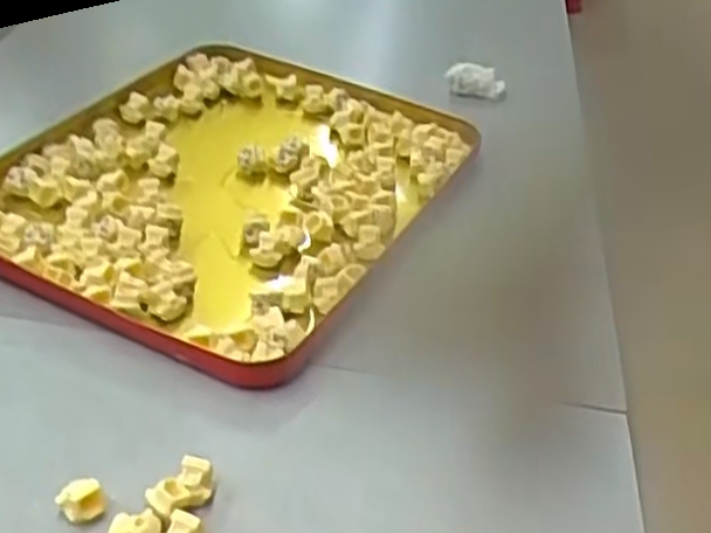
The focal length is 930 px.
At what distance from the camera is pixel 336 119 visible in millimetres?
569

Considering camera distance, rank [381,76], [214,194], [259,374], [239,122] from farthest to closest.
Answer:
[381,76] → [239,122] → [214,194] → [259,374]

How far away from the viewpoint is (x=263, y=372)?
38.0 cm

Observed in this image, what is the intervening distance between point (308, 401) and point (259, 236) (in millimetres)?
103

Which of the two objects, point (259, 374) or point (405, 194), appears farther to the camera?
point (405, 194)

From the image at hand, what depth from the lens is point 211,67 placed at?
597mm

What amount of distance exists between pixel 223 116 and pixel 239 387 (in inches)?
9.34

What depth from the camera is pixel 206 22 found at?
1.22 m

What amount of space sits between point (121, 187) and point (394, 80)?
2.27 meters

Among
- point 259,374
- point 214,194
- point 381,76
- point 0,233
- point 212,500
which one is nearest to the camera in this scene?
point 212,500

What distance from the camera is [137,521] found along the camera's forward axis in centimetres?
31.5

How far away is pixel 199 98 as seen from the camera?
572mm

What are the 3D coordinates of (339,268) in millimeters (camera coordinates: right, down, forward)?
(-7, 1, 437)

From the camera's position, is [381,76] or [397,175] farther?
[381,76]

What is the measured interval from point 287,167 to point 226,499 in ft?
0.76

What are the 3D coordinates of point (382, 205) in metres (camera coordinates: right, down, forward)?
(0.014, -0.032, 0.488)

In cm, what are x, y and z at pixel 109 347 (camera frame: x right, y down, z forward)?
(-10.6, 3.5, 40.1)

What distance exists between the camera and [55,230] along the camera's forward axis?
0.44 meters

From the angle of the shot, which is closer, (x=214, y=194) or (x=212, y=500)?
(x=212, y=500)

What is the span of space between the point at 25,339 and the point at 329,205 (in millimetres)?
165

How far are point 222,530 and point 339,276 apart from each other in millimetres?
138

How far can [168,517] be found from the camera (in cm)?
32.1

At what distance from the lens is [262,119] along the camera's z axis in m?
0.59
